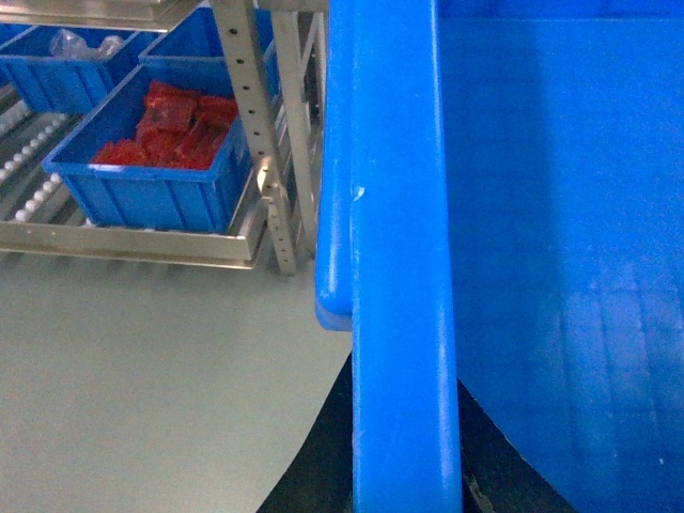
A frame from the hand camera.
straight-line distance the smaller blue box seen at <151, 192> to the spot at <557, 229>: 835 mm
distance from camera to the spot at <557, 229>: 234 mm
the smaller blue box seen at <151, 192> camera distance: 875 mm
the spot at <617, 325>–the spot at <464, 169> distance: 115 mm
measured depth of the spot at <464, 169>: 245 mm
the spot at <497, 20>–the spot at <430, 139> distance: 250 mm
